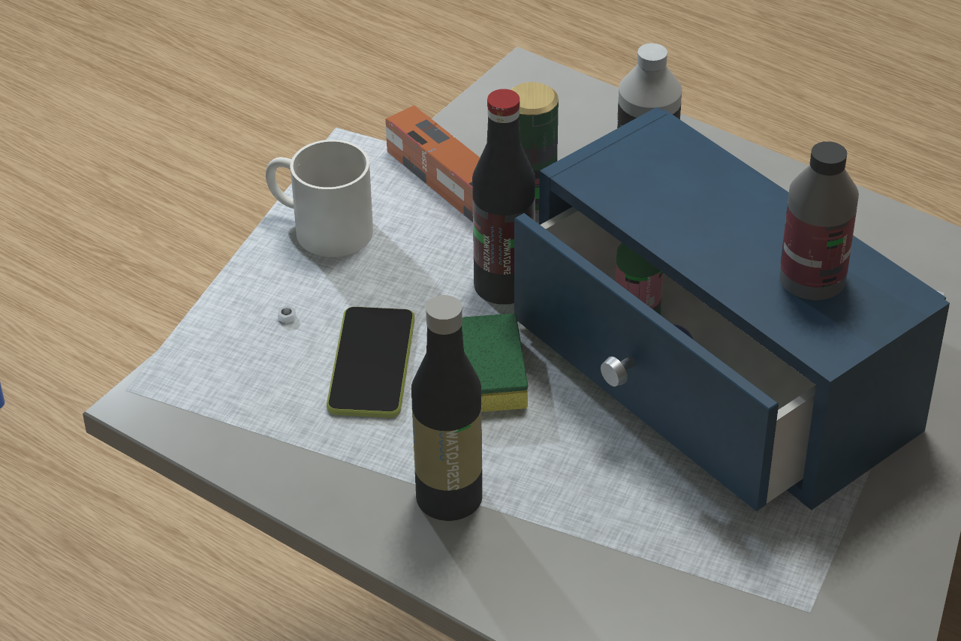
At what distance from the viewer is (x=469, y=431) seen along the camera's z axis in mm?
1807

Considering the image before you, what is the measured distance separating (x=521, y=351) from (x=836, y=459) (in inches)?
12.55

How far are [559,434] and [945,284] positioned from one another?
0.440 metres

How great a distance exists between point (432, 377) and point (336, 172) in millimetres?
449

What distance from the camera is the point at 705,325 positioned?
203.3cm

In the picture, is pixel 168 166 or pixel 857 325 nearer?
pixel 857 325

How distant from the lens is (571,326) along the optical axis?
196.5 cm

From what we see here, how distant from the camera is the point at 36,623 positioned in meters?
2.646

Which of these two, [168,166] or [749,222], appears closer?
[749,222]

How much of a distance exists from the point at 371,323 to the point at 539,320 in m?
0.169

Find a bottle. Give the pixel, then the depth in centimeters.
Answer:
(819,226), 178.8 centimeters

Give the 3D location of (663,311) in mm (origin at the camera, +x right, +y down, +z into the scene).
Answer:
(178, -9, 2048)

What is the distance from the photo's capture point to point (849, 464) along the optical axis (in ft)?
6.174

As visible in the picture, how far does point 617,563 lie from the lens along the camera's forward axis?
6.027 ft

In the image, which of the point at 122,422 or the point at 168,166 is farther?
the point at 168,166

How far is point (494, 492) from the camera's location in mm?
1899

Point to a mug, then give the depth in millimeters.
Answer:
(328, 197), 2083 millimeters

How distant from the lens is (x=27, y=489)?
2814 mm

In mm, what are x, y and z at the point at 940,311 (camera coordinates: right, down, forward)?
(401, -8, 1838)
